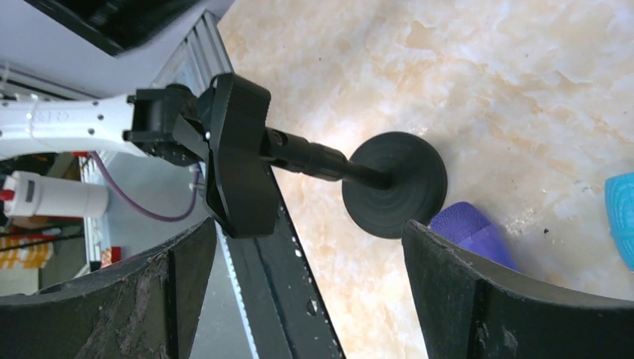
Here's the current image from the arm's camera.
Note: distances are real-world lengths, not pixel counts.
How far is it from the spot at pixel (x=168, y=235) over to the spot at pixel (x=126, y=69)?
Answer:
around 36 centimeters
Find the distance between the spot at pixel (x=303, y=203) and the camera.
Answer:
around 41 centimeters
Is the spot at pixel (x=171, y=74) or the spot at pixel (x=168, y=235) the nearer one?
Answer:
the spot at pixel (x=168, y=235)
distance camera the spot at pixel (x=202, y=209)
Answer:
around 52 centimeters
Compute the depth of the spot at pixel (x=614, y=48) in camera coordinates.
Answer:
around 24 centimeters
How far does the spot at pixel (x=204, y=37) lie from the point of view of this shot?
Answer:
around 61 centimeters
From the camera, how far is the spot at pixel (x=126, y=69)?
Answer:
around 65 centimeters
